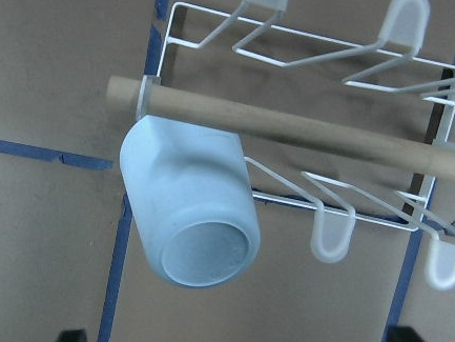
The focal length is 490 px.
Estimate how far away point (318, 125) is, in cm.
21.2
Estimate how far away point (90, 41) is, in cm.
37.2
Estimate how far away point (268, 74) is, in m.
0.38
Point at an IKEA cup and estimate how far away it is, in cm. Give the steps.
Pixel: (185, 173)
Edge pixels: (132, 212), (250, 182)
Span in pixels = √((250 - 132)² + (212 - 182)²) = 122 px
True span ≈ 6.3 cm
Depth = focal length × true span / span in pixels = 490 × 6.3 / 122 = 25.3 cm
